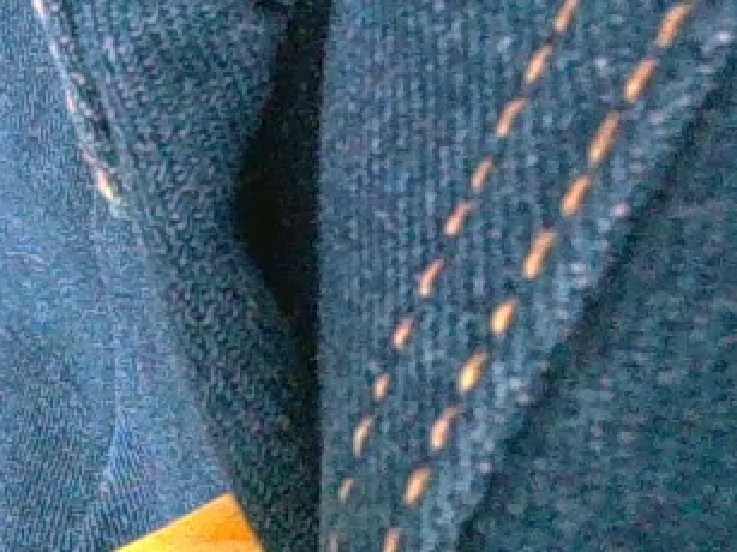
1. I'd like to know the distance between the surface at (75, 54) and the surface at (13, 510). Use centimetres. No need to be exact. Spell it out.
nine centimetres
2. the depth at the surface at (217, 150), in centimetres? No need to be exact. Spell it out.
eight centimetres
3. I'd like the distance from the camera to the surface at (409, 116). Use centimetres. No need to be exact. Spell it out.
six centimetres
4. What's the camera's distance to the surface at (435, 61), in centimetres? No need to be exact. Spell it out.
six centimetres
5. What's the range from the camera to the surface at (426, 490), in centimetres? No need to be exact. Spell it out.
six centimetres
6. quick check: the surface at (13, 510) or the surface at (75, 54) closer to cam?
the surface at (75, 54)
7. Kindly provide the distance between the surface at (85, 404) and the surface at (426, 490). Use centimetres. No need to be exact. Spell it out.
nine centimetres
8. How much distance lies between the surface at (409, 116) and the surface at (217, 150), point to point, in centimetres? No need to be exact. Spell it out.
two centimetres
